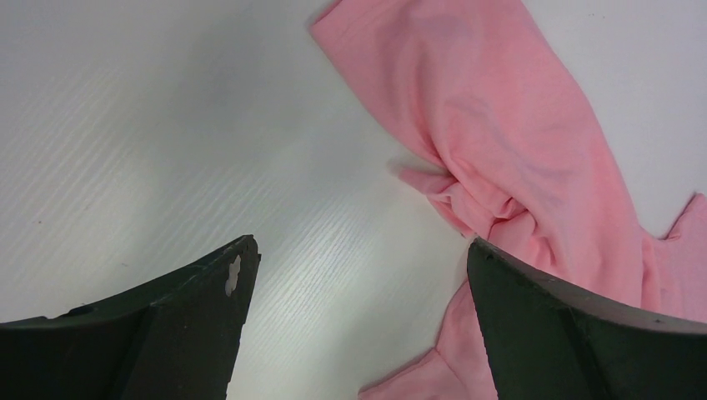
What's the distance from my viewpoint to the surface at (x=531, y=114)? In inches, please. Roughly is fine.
12 inches
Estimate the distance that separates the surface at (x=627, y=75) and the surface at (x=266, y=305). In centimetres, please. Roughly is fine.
39 centimetres
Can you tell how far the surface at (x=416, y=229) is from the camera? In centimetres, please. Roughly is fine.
28 centimetres
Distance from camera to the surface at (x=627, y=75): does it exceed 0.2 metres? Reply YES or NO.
YES
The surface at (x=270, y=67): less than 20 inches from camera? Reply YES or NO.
YES
